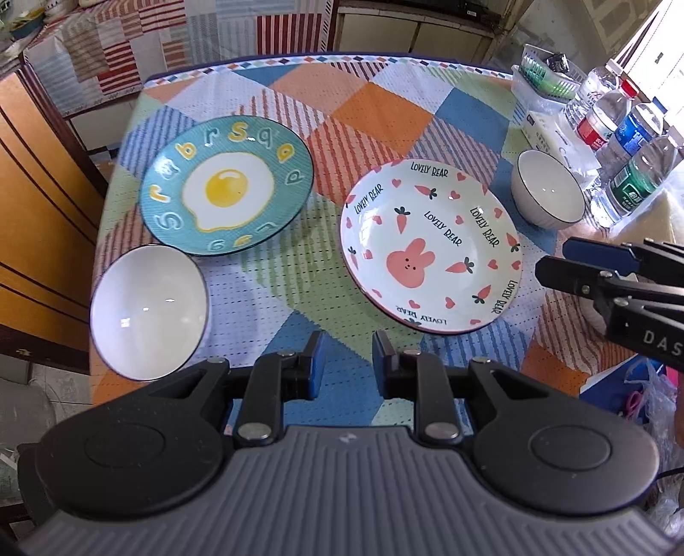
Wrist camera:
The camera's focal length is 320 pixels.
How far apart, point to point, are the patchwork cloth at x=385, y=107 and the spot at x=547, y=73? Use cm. 32.2 cm
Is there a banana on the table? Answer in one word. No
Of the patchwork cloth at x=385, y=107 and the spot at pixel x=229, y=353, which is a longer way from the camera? the patchwork cloth at x=385, y=107
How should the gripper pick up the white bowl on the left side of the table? Grip it gently by the rim with one finger inside and one outside, and keep it level as it lifts.
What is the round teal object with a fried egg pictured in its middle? It is a decorated plate.
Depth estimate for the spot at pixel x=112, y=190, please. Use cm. 32.7 cm
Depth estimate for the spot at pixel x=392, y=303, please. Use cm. 29.2 cm
